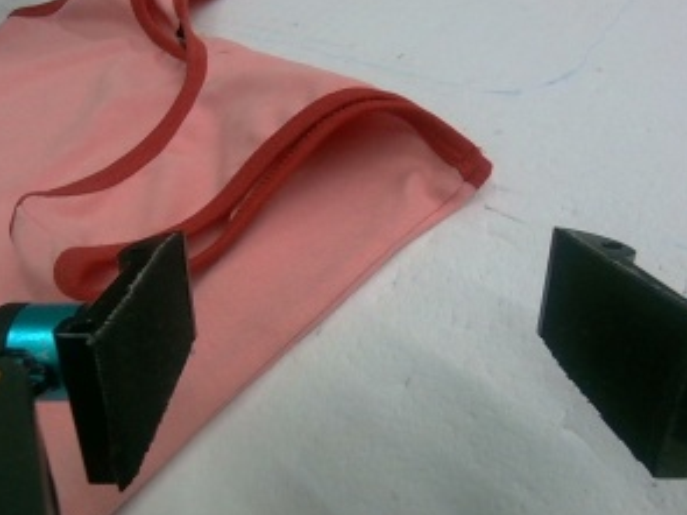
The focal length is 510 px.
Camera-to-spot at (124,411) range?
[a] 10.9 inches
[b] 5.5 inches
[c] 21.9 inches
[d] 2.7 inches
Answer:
[d] 2.7 inches
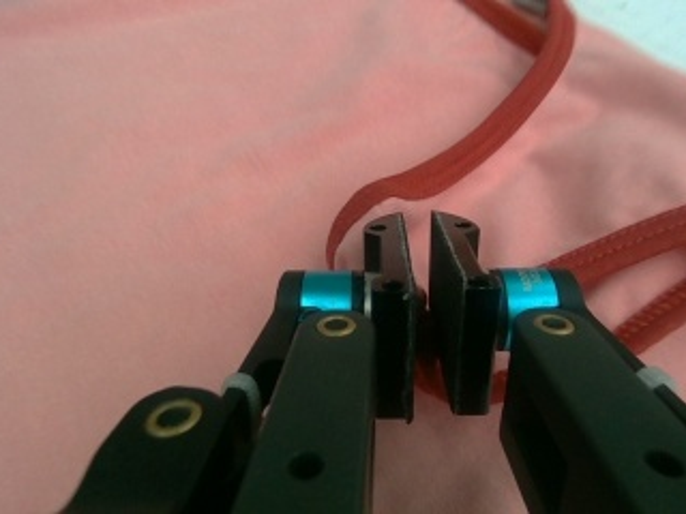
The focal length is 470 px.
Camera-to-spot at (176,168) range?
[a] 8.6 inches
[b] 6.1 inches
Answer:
[b] 6.1 inches
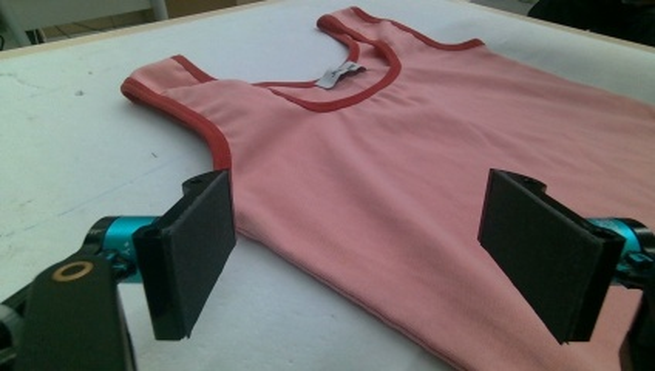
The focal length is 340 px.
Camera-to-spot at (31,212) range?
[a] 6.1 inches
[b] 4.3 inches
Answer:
[a] 6.1 inches
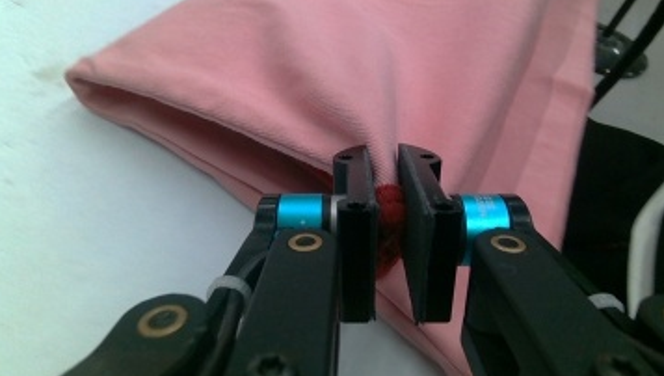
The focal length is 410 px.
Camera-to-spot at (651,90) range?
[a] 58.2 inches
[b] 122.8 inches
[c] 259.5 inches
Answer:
[a] 58.2 inches
